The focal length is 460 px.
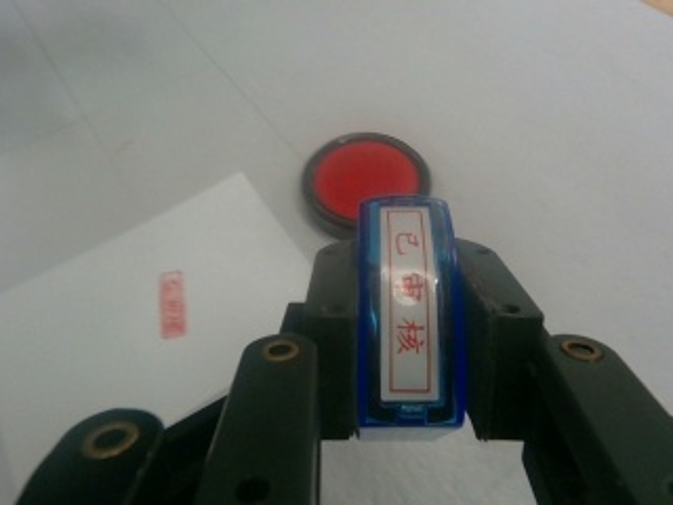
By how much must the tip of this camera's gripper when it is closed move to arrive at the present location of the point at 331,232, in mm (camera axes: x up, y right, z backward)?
(17, -17, -128)

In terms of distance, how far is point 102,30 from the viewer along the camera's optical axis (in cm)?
34.9

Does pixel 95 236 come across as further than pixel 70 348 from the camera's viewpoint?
Yes

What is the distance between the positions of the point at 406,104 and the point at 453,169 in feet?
0.200

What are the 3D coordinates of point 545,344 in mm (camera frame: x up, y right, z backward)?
(-15, 33, -71)

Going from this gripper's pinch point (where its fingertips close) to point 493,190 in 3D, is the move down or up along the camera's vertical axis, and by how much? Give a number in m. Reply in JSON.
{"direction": "up", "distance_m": 0.041}

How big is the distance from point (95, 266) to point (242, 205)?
8.0cm

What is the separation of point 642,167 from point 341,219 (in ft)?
0.587

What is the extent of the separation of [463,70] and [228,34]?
173 mm

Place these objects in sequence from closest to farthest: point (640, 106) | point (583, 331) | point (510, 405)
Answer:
point (510, 405) → point (583, 331) → point (640, 106)

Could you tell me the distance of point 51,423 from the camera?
0.198m

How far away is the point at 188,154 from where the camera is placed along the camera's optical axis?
0.908 ft

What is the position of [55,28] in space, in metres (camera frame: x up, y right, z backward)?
(0.168, -0.210, -0.352)

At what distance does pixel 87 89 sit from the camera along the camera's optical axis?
0.314 metres

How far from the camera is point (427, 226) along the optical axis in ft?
0.310

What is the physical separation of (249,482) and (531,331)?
0.049 metres

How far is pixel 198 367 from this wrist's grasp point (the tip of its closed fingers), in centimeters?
13.0

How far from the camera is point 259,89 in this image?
305 millimetres

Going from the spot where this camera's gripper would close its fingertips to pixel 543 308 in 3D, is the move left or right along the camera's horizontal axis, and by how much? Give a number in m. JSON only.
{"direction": "right", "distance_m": 0.083}

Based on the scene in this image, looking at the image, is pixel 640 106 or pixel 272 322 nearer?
pixel 272 322

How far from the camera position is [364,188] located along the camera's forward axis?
24.0 centimetres

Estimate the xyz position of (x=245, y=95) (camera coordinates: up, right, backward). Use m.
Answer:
(0.103, -0.059, -0.303)

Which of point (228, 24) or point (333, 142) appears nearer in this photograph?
point (333, 142)

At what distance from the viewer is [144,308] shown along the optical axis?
0.224 m

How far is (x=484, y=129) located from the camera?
276 mm

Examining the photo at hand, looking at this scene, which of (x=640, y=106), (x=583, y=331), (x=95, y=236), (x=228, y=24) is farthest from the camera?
(x=228, y=24)

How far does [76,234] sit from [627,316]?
28.1 cm
